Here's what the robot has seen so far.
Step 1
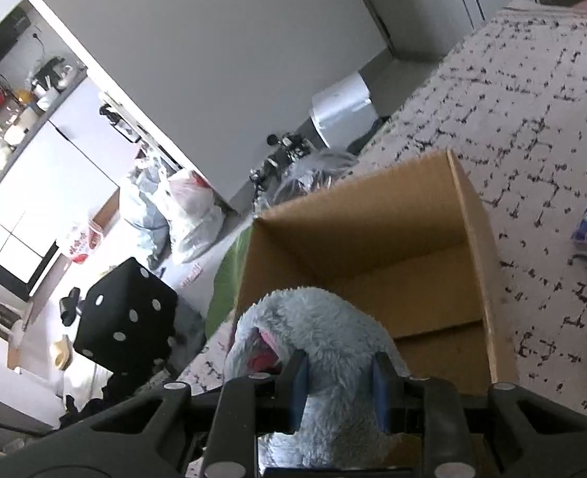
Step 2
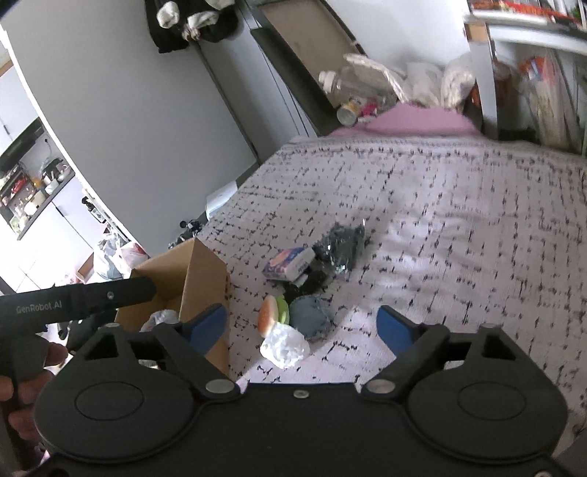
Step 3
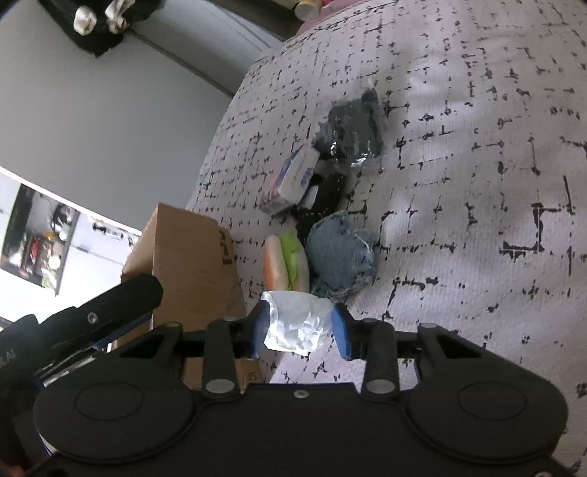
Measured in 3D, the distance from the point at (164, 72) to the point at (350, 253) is 153.7 cm.
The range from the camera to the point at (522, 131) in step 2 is 64.9 cm.
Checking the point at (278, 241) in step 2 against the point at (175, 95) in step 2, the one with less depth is the point at (278, 241) in step 2.
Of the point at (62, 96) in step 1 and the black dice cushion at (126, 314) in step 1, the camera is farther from the point at (62, 96) in step 1.
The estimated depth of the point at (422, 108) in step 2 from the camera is 54.8 cm.
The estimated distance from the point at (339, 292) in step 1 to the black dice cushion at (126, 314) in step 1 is 93.2 cm.
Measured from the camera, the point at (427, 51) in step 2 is 69.2 cm away.
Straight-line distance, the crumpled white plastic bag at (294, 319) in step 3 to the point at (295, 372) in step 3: 8.3 cm.
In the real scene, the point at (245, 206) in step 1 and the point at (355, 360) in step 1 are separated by 129.0 cm, point to point.
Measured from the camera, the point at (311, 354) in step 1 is 13.6 cm away.
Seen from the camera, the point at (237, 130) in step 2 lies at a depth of 159.7 cm.
